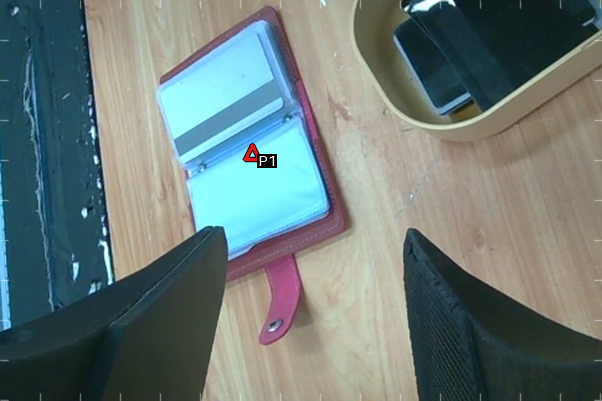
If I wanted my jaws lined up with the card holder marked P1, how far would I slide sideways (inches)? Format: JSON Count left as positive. {"left_in": 1.7}
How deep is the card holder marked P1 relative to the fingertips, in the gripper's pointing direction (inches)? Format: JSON {"value_in": 5.7}
